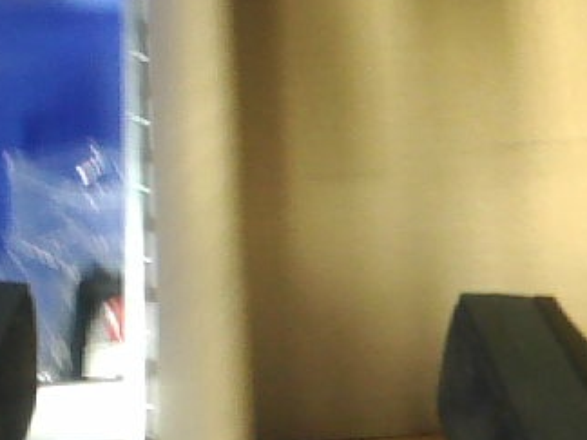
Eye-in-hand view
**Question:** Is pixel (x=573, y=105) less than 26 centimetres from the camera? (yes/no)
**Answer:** no

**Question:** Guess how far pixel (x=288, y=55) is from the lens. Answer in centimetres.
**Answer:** 41.5 centimetres

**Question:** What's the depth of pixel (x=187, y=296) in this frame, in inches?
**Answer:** 9.5 inches

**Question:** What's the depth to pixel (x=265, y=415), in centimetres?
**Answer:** 39.4 centimetres

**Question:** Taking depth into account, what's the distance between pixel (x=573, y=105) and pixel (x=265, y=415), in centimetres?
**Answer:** 19.8 centimetres

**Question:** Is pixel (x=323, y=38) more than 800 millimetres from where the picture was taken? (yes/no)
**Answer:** no

